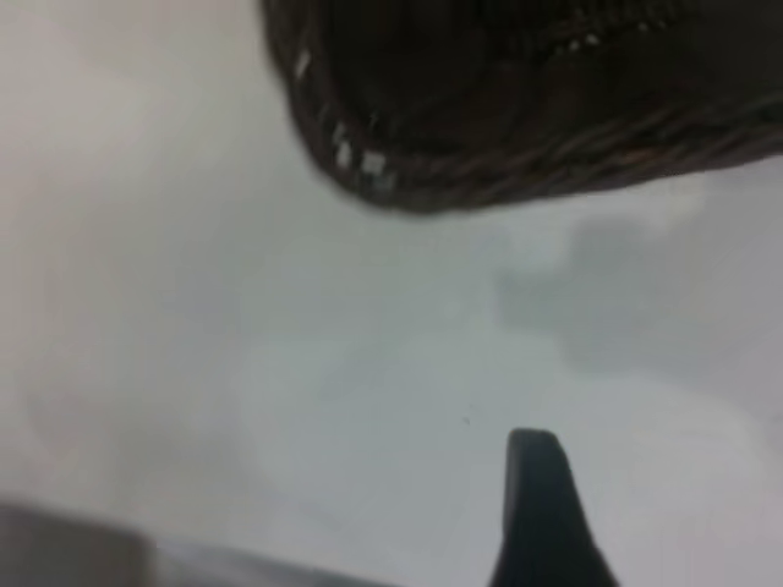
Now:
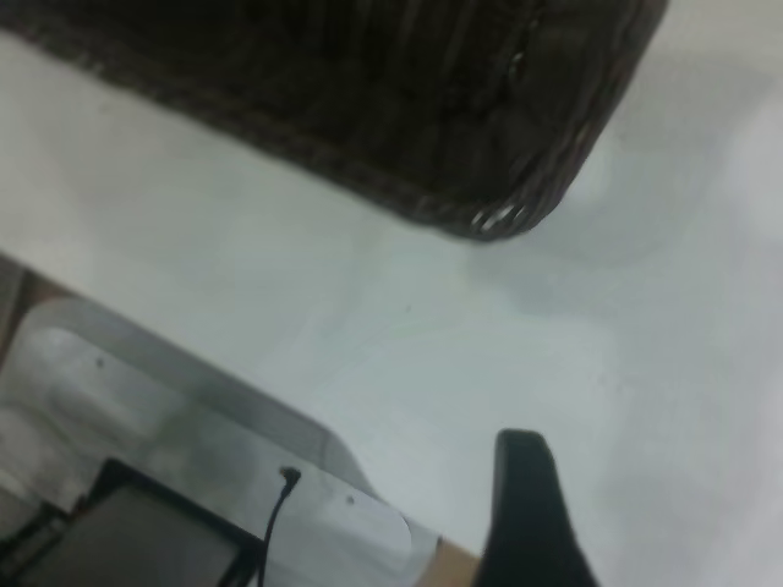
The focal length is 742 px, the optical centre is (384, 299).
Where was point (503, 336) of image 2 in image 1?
[605, 399]
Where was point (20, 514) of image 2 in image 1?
out of view
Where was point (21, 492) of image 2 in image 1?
out of view
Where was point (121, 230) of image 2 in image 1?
[114, 425]
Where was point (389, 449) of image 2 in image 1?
out of view
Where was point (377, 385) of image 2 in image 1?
[469, 513]
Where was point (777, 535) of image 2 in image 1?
out of view
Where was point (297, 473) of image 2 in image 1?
out of view
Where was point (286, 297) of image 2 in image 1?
[319, 440]
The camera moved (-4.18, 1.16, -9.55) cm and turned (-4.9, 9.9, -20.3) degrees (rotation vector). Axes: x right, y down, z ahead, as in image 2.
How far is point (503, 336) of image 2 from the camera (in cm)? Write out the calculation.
Same point in image 1: (605, 399)
Lens distortion: small
Corrected for the turn = (605, 399) rotated by (4.9, -9.9, 20.3) degrees = (437, 379)
Parallax in x = 437 - 503 = -66 px
Pixels from centre = 437 - 384 = 53 px
Depth = (focal length · move right - pixels from centre · move ahead) / parallax = (742 · (-4.18) - 53 · (-9.55)) / (-66) = (-3101.56 - (-506.15)) / (-66) = -2595.41 / (-66) = 39.3 cm
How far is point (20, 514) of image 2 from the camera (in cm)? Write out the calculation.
Same point in image 1: out of view, so can't triangulate
Depth ≈ 84.9 cm
